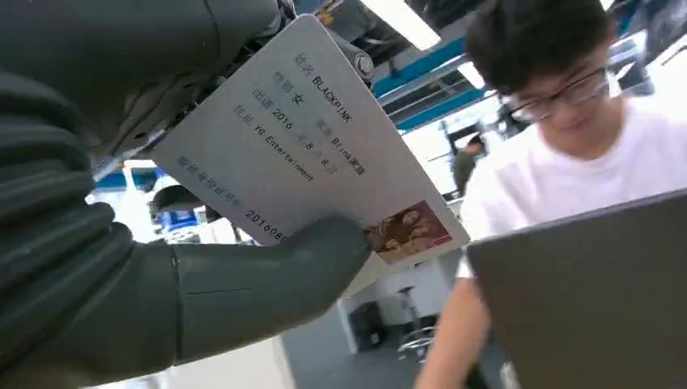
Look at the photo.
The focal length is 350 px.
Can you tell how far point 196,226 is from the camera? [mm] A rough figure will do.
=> Approximately 618 mm.
